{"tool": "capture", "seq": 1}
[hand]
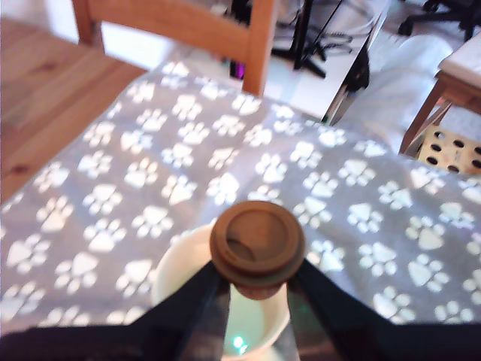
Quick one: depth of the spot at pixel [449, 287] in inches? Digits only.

11.2

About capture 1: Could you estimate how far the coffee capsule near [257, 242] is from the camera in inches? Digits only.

3.9

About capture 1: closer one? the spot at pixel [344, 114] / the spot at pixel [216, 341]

spot at pixel [216, 341]

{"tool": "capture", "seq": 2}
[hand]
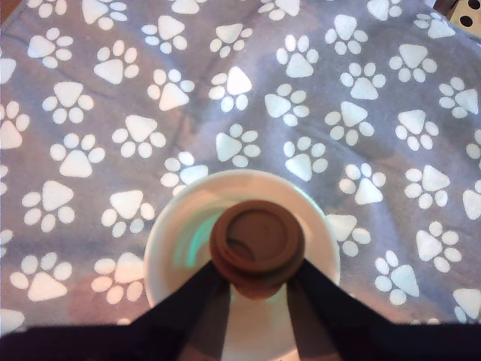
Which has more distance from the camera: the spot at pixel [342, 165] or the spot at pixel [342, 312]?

spot at pixel [342, 165]

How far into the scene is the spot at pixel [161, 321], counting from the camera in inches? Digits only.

3.2

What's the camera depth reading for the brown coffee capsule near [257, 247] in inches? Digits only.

3.8

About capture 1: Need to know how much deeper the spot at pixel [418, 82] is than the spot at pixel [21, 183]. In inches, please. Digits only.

36.4

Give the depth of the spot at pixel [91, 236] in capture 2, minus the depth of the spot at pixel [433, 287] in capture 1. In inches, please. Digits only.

-2.7

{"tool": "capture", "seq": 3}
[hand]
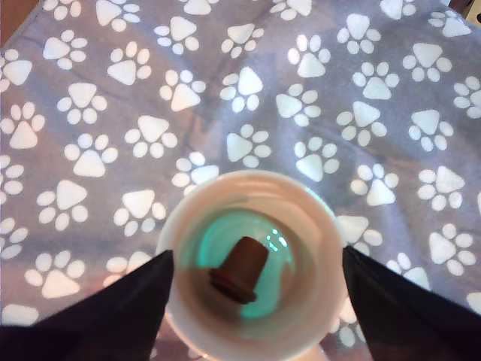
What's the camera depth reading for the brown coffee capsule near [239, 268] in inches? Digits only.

7.5

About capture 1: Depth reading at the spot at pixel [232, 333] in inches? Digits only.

9.8

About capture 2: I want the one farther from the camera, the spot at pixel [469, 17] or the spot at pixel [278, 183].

spot at pixel [469, 17]

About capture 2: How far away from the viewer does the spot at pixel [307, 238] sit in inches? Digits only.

6.2

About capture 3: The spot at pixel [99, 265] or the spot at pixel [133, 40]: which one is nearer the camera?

spot at pixel [99, 265]

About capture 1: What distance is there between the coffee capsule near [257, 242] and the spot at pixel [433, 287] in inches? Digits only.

9.9

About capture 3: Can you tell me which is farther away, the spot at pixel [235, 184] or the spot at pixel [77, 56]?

spot at pixel [77, 56]

